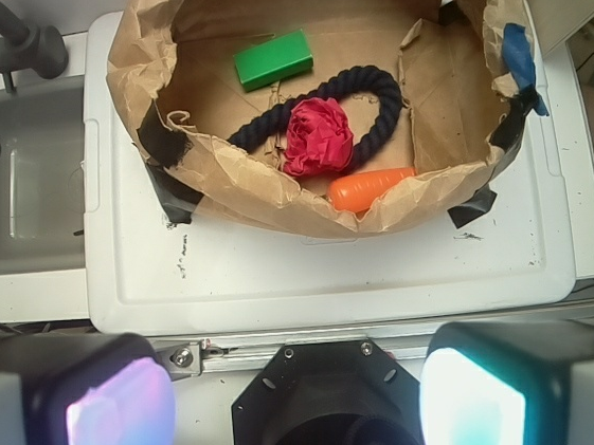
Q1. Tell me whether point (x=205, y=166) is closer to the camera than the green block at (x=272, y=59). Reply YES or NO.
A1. YES

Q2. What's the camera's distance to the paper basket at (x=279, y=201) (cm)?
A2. 15.7 cm

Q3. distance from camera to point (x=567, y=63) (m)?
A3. 0.310 m

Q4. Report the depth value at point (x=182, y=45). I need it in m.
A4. 0.301 m

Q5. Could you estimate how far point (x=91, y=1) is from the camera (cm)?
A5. 29.0 cm

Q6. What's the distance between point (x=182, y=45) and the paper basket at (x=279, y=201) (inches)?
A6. 8.9 in

